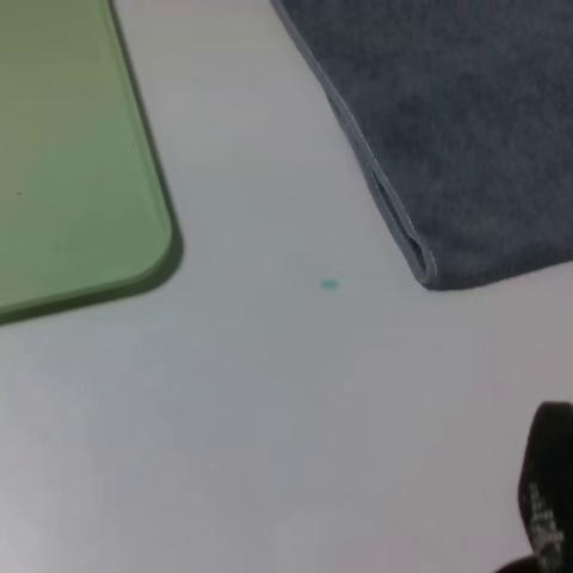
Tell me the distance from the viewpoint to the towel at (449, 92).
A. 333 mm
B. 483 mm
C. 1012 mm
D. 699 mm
B. 483 mm
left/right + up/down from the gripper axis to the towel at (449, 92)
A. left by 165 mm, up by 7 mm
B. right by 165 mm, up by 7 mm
B. right by 165 mm, up by 7 mm
